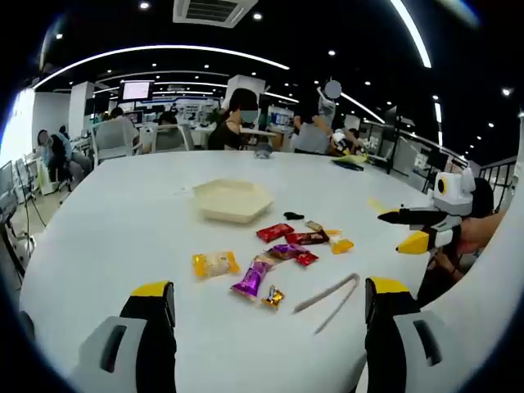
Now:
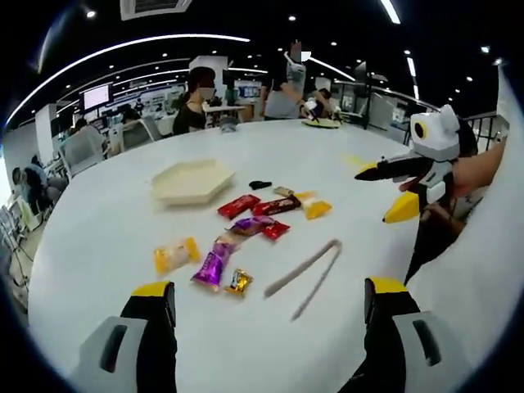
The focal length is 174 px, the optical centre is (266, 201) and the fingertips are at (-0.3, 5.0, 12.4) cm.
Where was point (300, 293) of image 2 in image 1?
[323, 313]
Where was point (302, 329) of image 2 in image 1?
[321, 343]
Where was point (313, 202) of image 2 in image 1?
[339, 239]
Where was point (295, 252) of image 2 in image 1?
[321, 279]
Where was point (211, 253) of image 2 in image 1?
[252, 269]
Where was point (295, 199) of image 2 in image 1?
[324, 234]
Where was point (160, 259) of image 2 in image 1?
[200, 265]
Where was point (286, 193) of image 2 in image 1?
[317, 228]
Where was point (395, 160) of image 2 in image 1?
[415, 210]
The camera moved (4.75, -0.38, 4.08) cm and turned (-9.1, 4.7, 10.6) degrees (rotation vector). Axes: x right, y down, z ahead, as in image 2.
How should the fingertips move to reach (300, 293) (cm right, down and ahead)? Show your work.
Same point in image 1: (323, 313)
Lens distortion: too large to triangulate
Estimated depth ≈ 19.3 cm
Right of the camera ≈ 4.3 cm
Down from the camera ≈ 11.6 cm
Offset = (right, down, depth) - fingertips = (4.3, 11.6, 19.3) - (-0.3, 5.0, 12.4) = (4.6, 6.6, 6.9) cm
Between the fingers? no
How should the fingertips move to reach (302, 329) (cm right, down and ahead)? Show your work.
Same point in image 1: (321, 343)
Lens distortion: too large to triangulate
Estimated depth ≈ 15.2 cm
Right of the camera ≈ 4.0 cm
Down from the camera ≈ 14.3 cm
Offset = (right, down, depth) - fingertips = (4.0, 14.3, 15.2) - (-0.3, 5.0, 12.4) = (4.3, 9.3, 2.8) cm
Between the fingers? no
